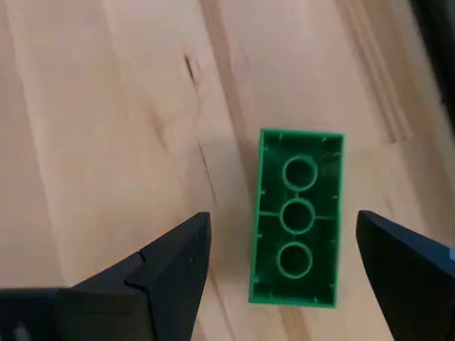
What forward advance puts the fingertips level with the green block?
0.7 cm
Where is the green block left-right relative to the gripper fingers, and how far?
Right by 0.4 cm
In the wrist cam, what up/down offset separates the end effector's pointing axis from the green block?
Down by 0.6 cm
